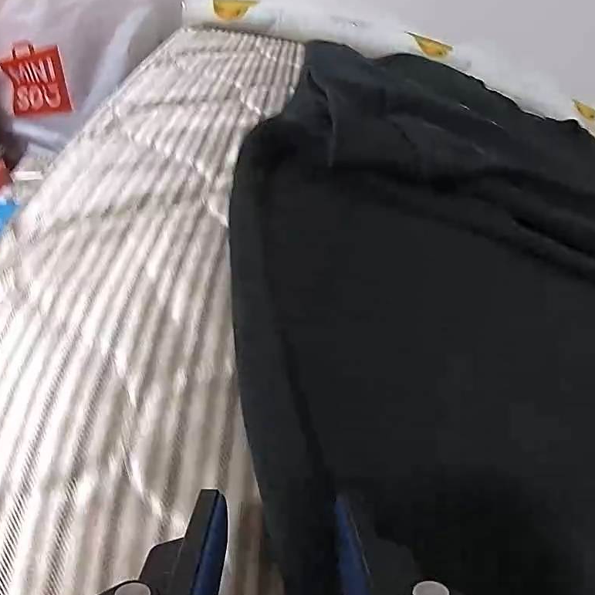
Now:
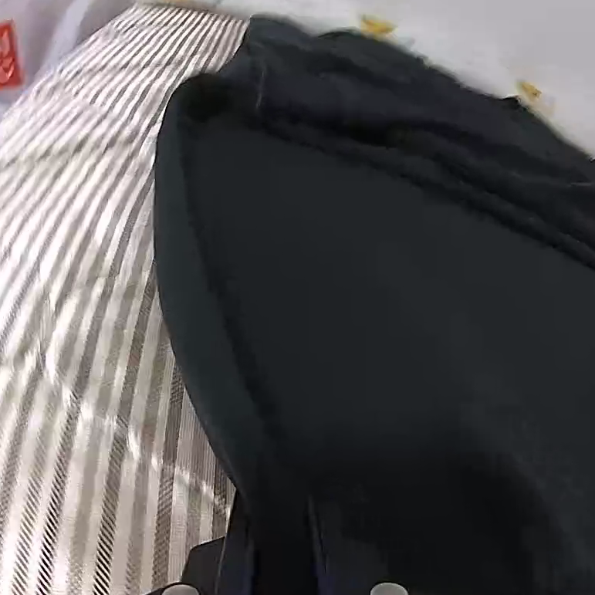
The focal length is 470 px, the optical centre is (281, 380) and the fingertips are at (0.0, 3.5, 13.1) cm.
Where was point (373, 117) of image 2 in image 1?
[445, 168]
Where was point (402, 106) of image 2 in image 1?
[473, 153]
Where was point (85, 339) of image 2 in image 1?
[170, 440]
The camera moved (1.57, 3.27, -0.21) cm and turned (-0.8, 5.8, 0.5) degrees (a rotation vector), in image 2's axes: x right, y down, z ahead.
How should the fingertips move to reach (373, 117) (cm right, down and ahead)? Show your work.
In image 1: (445, 168)
Lens distortion: too large to triangulate
Depth ≈ 25.7 cm
Right of the camera ≈ 5.7 cm
Down from the camera ≈ -16.4 cm
From the fingertips = (right, down, depth) - fingertips = (5.7, -16.4, 25.7) - (0.0, 3.5, 13.1) = (5.7, -19.9, 12.6) cm
If I closed now, would that point be between the fingertips? no
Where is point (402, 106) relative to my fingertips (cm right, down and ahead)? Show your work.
In image 1: (473, 153)
Lens distortion: too large to triangulate
Depth ≈ 26.8 cm
Right of the camera ≈ 8.1 cm
Down from the camera ≈ -18.2 cm
From the fingertips = (right, down, depth) - fingertips = (8.1, -18.2, 26.8) - (0.0, 3.5, 13.1) = (8.1, -21.7, 13.7) cm
If I closed now, would that point be between the fingertips? no
